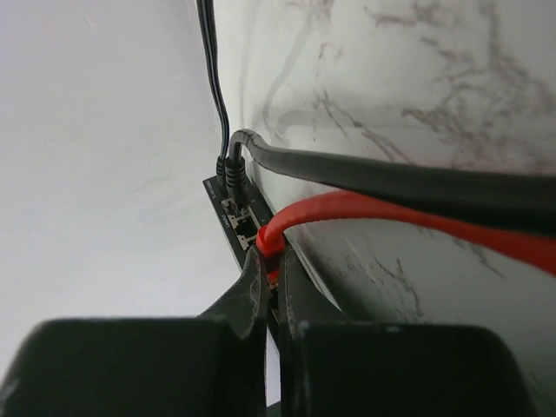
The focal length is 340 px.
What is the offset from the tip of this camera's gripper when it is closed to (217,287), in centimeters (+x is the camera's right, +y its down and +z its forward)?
(-8.3, 9.4, 34.4)

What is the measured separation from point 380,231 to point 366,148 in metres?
0.020

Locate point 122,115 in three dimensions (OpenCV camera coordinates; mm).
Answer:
(-95, -58, 208)

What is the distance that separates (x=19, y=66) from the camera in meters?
0.162

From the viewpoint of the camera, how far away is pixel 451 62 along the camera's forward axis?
0.134ft

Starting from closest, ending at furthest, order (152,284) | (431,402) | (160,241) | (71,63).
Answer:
(431,402)
(71,63)
(160,241)
(152,284)

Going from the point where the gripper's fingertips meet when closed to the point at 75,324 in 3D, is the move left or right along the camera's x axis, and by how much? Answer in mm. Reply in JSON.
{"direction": "left", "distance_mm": 19}

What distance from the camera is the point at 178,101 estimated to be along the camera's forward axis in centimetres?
21.9

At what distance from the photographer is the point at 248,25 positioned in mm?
103

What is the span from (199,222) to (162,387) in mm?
318

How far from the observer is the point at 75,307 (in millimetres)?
353

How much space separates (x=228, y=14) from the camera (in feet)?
0.383

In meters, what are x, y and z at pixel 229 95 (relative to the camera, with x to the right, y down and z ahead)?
(-0.023, -0.056, 0.166)

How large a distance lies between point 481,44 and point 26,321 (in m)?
0.419

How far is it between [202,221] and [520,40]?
0.327 meters

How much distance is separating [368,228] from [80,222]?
0.254 meters

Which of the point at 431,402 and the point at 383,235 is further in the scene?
the point at 383,235

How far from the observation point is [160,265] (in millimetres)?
369

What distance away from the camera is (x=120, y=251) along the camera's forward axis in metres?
0.317

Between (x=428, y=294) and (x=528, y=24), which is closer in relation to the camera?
(x=528, y=24)

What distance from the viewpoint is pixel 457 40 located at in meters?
0.039

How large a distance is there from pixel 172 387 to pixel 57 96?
20.0 centimetres

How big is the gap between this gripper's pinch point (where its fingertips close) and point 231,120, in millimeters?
82

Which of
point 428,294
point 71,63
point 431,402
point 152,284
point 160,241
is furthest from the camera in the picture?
point 152,284

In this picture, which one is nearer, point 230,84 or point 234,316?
point 234,316

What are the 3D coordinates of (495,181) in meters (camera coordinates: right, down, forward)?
(0.026, -0.003, 0.040)

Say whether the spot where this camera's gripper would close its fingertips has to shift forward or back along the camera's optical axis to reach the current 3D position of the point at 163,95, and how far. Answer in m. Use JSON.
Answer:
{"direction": "forward", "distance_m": 0.062}
